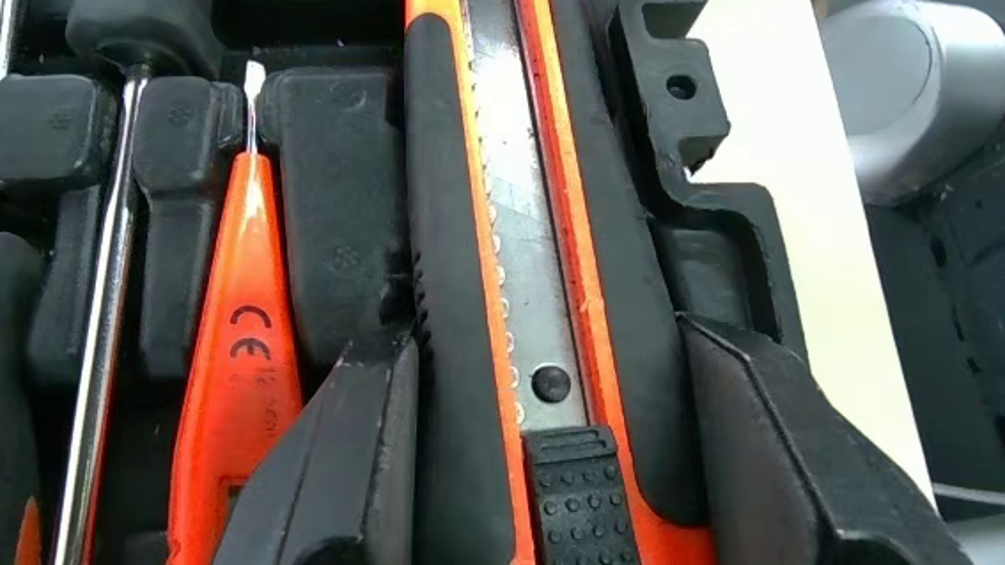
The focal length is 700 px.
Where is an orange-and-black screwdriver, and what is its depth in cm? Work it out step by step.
Pixel: (241, 392)
Endpoints: (192, 365), (300, 385)
Size in pixels = √((300 − 192)² + (385 − 365)²) = 110 px
Real size ≈ 1.5 cm
Distance = focal length × real size / size in pixels = 700 × 1.5 / 110 = 9.5 cm
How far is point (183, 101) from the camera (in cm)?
10.9
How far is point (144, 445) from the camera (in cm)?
10.0
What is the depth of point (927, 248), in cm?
28.8
